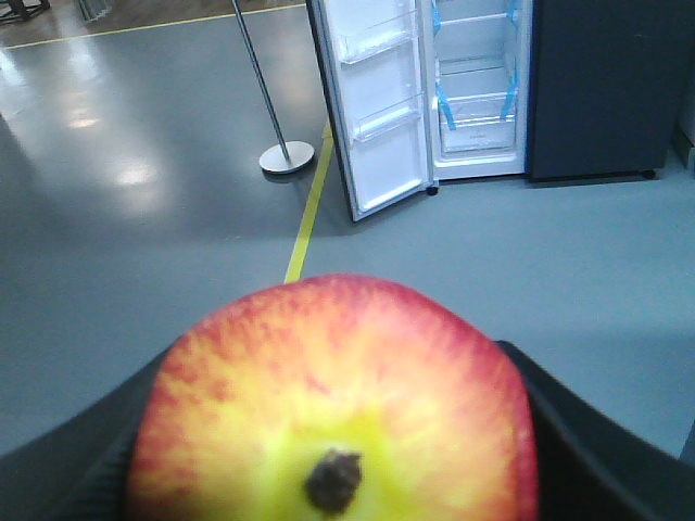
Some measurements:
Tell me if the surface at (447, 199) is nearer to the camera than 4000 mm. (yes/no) yes
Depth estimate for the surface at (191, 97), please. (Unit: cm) 348.3 cm
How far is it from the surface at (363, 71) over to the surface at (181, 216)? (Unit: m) 1.115 m
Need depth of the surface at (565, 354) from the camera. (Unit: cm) 147.0 cm
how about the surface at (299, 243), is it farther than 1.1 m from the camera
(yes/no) yes
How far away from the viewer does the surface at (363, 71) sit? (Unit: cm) 170.7 cm
